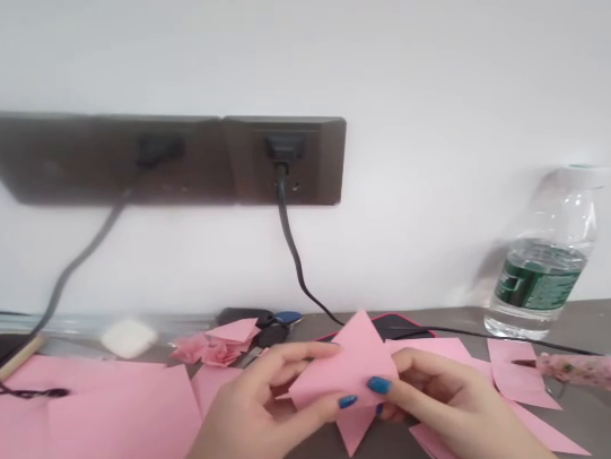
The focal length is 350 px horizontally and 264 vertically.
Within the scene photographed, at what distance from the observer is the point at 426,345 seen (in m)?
0.32

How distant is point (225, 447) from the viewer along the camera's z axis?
17.3 centimetres

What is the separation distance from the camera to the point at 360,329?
0.25m

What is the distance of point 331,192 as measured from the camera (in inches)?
11.56

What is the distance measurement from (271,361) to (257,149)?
0.19 m

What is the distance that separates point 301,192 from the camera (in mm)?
293

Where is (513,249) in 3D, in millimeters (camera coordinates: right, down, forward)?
(192, 25, 316)

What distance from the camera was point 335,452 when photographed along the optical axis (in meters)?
0.22

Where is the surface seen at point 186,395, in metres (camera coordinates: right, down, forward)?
(-0.101, 0.185, 0.274)

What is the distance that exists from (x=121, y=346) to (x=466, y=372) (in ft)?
1.02

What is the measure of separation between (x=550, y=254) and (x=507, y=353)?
0.436ft

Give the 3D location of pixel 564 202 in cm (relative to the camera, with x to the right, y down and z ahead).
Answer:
(20.8, -2.8, 28.1)

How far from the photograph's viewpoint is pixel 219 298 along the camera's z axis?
0.40m

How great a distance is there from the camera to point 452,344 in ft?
1.05

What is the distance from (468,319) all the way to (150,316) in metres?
0.37

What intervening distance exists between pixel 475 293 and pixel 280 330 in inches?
9.18

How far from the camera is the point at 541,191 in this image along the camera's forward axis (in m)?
0.30
